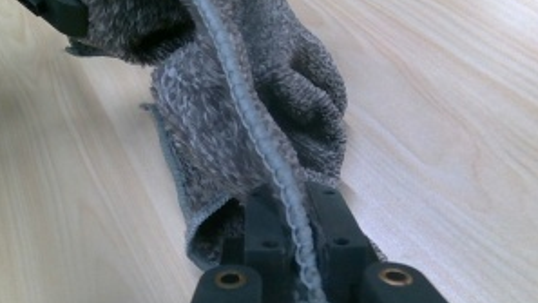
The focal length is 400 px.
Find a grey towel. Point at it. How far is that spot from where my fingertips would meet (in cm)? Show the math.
Where the fingertips would meet: at (287, 215), depth ~ 11.2 cm
Grey towel: at (267, 124), depth ~ 10.5 cm
Forward = object depth - fingertip depth = 10.5 - 11.2 = -0.7 cm
Right of the fingertips ~ -0.6 cm
Down from the fingertips ~ -2.4 cm
Straight-line distance = sqrt(forward**2 + right**2 + down**2) = sqrt((-0.7)**2 + (-0.6)**2 + (-2.4)**2) = 2.6 cm
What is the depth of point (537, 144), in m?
0.18
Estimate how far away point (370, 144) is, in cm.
20.1
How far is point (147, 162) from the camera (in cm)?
23.4
